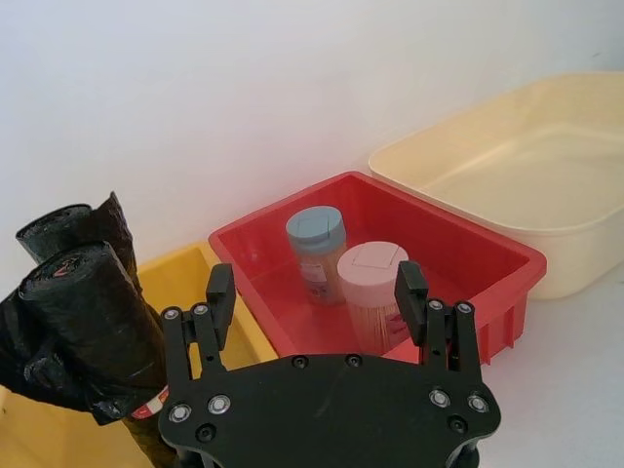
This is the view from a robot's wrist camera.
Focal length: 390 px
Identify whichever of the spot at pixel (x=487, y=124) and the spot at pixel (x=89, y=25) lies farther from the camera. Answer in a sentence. The spot at pixel (x=487, y=124) is further.
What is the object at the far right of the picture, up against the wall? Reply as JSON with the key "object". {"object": "cream plastic tub"}
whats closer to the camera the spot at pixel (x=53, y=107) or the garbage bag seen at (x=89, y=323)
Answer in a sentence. The garbage bag seen at (x=89, y=323) is closer to the camera.
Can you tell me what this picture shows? A black gripper is in front of a yellow bin with black plastic bag rolls, a red bin holding two small lidded containers, and an empty cream tub, all by a white wall.
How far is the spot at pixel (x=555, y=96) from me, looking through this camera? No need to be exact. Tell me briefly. Somewhere near 23 in.
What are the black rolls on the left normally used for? Holding trash
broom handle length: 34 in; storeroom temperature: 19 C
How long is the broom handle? The broom handle is 34 in long.
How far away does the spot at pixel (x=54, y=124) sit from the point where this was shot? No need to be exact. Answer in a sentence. I'd estimate 14 in.
